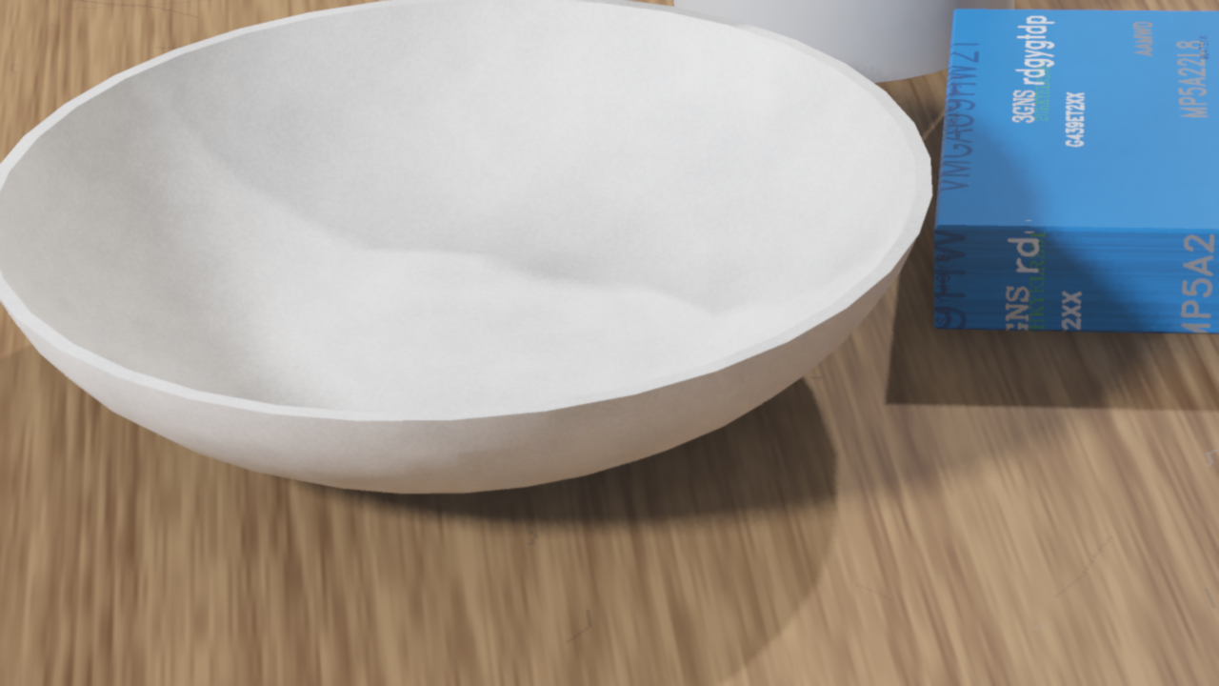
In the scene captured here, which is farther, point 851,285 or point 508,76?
point 508,76

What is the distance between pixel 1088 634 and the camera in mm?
640

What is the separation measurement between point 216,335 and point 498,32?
10.0cm

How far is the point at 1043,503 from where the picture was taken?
67.9 centimetres

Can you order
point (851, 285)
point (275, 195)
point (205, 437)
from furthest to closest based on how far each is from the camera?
point (275, 195), point (851, 285), point (205, 437)

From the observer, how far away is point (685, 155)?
2.538 feet

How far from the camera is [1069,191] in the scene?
739 millimetres

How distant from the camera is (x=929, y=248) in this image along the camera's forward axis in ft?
2.53

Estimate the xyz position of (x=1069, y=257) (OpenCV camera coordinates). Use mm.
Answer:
(91, -17, 727)

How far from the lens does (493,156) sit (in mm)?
785

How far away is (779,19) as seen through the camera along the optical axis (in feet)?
2.75

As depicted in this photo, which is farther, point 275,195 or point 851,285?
point 275,195

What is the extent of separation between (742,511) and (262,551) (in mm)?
89

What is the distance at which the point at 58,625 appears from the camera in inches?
25.86

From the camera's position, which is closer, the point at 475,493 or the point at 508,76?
the point at 475,493

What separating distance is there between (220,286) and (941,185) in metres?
0.15

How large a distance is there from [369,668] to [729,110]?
18.1cm

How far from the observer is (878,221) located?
72.1cm

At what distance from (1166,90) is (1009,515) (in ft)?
0.46

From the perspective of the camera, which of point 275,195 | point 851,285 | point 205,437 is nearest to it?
point 205,437

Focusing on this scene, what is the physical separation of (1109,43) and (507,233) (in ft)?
0.46

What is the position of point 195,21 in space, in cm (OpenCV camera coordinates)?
(-10.0, -7.8, 89.1)

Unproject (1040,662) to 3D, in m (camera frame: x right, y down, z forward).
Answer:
(0.074, 0.055, 0.633)
